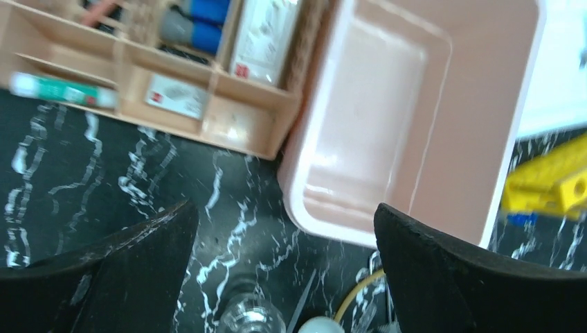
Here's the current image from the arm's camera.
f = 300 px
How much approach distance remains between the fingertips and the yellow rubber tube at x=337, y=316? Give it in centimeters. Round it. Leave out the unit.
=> 3
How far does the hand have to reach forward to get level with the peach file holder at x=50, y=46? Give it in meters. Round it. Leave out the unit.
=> 0.19
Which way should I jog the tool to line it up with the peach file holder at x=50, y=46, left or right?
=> left
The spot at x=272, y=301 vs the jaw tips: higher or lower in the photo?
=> lower
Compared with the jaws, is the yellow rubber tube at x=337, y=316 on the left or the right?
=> right
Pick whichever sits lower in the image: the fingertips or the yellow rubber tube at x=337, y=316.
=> the yellow rubber tube at x=337, y=316
